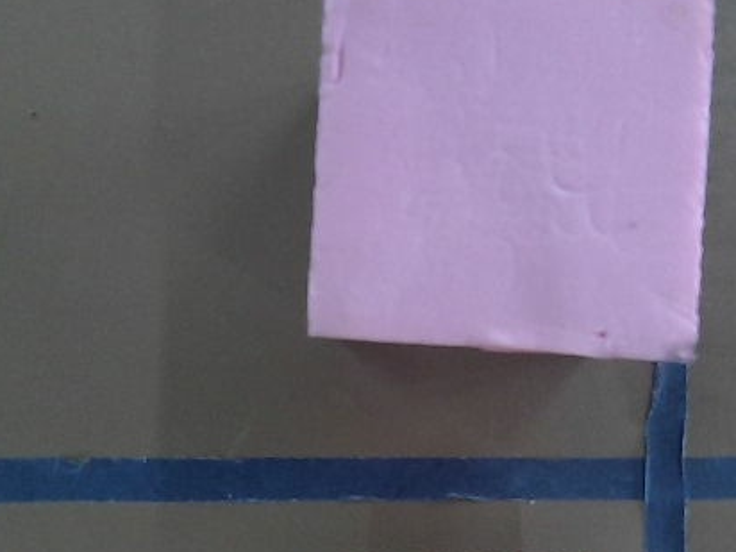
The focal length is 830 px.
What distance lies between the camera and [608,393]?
187 millimetres

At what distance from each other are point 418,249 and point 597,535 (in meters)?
0.095

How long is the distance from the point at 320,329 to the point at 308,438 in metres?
0.064

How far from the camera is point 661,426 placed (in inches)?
7.33

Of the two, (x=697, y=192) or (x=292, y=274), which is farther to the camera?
(x=292, y=274)

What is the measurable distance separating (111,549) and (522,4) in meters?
0.141

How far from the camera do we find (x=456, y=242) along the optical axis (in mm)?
129

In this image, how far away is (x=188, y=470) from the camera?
184mm

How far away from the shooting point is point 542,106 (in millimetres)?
130

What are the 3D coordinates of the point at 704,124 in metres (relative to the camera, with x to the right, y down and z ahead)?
(0.053, -0.024, 0.131)

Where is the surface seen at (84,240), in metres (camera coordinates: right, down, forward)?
(-0.062, -0.008, 0.187)

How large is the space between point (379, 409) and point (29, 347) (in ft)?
0.257

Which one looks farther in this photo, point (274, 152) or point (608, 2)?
point (274, 152)

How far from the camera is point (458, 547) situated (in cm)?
18.4

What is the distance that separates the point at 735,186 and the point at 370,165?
0.341 ft

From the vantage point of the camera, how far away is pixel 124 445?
0.184 m

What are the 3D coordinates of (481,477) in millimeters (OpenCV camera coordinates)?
(26, 46, 184)

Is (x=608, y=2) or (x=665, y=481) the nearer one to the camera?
(x=608, y=2)

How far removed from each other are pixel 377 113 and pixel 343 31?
0.54 inches

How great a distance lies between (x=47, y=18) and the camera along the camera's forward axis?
0.622ft

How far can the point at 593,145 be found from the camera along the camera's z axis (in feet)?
0.427
